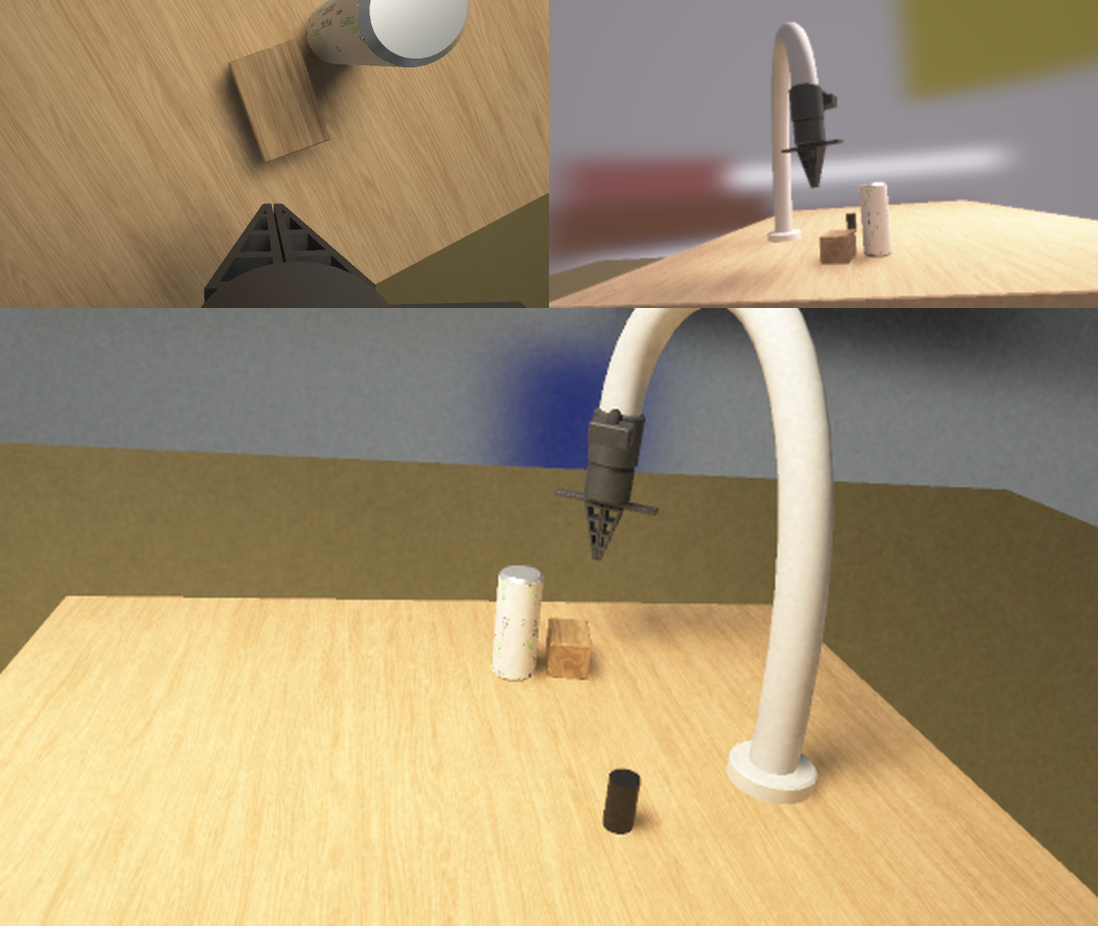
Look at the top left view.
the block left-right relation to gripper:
right
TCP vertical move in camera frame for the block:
up
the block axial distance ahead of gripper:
8.7 centimeters
